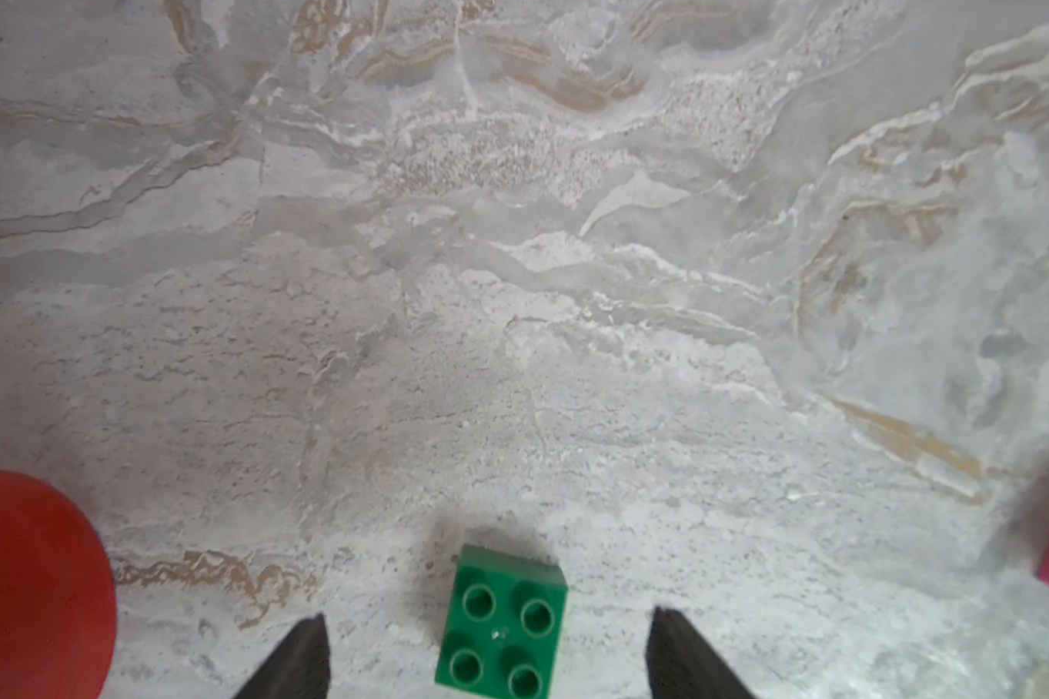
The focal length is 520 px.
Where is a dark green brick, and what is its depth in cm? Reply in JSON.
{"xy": [505, 618], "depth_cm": 14.2}
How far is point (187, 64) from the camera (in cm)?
18.1
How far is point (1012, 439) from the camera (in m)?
0.161
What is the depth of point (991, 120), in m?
0.172
